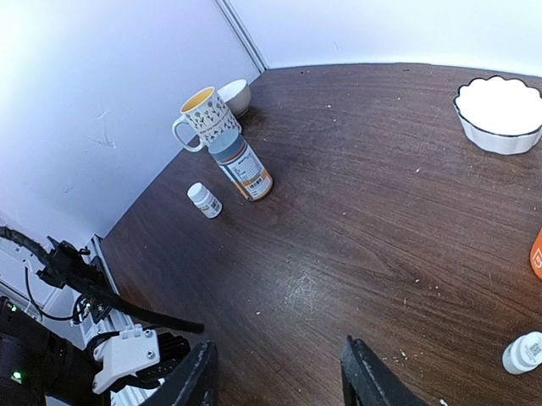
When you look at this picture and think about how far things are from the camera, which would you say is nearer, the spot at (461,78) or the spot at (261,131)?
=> the spot at (461,78)
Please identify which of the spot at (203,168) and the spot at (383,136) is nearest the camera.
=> the spot at (383,136)
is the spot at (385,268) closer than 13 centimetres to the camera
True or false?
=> false
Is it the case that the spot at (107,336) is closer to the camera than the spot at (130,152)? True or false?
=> true
